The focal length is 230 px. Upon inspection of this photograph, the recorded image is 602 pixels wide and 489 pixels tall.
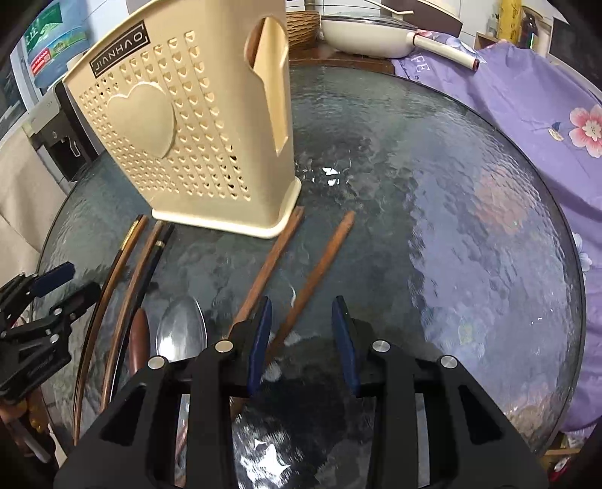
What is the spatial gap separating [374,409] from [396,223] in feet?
0.41

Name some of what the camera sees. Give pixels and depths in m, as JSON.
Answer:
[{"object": "polished metal spoon", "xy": [183, 331], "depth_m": 0.110}, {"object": "rounded wooden handle", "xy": [138, 339], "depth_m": 0.111}]

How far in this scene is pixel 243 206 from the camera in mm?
140

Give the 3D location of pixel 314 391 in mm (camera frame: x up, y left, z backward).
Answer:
(-80, -8, -106)

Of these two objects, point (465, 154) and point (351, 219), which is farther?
point (465, 154)

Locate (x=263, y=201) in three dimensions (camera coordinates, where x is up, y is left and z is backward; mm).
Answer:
(24, 22, -135)

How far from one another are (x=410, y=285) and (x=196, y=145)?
0.15 m

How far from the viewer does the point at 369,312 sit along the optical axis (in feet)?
0.42

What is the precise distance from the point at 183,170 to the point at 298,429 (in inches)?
6.34

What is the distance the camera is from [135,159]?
4.78 inches

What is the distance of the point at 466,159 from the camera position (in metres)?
0.20

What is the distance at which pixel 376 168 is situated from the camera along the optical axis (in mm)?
195

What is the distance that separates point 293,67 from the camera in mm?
426

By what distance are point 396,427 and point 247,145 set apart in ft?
0.39

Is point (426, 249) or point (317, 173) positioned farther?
point (317, 173)

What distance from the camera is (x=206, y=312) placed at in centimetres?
13.5

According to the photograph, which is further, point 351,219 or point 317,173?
point 317,173

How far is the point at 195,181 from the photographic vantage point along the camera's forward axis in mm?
129
